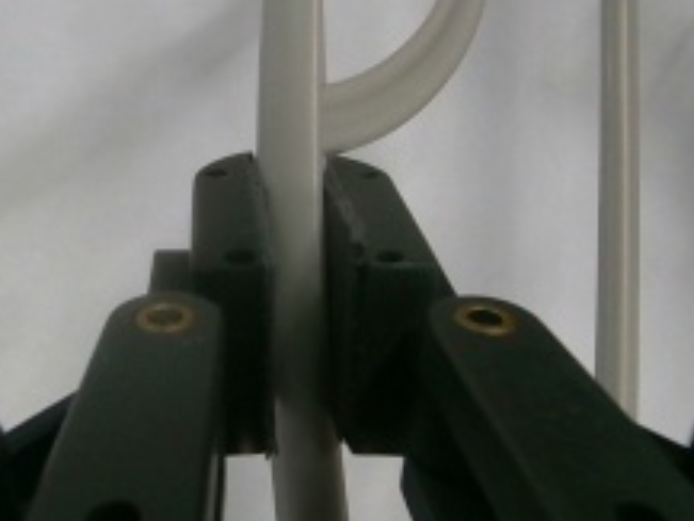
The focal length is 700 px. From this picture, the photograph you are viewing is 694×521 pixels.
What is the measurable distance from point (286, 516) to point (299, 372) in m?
0.02

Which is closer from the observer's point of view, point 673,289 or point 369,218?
point 369,218

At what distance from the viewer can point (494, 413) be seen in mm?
67

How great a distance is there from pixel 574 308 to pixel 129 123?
0.464ft

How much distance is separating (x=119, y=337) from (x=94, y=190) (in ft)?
0.28

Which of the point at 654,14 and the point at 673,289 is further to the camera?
the point at 654,14

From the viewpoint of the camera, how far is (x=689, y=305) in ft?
0.82

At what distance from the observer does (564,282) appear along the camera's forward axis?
8.73 inches

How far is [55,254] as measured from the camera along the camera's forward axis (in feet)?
0.46

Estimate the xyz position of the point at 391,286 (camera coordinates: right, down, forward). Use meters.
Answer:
(0.005, 0.003, 0.086)

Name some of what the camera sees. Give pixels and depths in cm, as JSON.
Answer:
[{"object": "pale rod", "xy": [295, 218], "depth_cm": 10.4}]

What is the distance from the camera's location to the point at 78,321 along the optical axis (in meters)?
0.14

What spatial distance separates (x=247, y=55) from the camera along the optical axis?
0.611 ft

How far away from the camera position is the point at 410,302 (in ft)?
0.28

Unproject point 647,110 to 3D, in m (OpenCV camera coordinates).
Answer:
(0.110, -0.056, 0.277)

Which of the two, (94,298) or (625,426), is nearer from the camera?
(625,426)

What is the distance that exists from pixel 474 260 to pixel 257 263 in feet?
0.42

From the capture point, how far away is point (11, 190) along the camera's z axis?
141 mm
